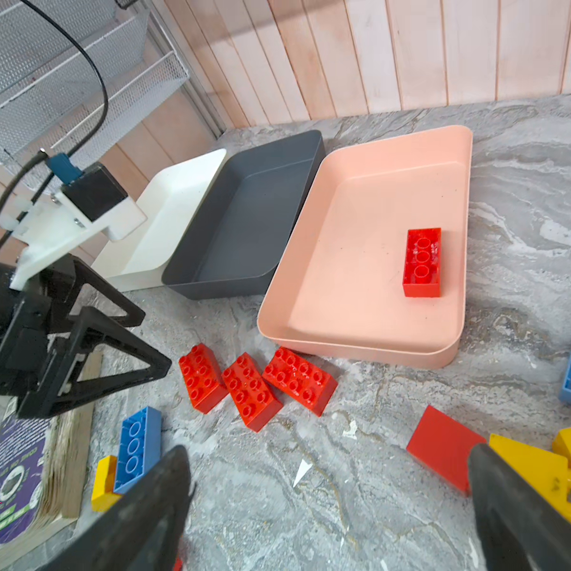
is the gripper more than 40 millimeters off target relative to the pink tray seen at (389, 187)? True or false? true
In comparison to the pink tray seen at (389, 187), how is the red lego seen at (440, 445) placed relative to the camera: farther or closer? closer
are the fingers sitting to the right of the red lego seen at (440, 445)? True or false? false
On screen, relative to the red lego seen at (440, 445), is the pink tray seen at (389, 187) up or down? up
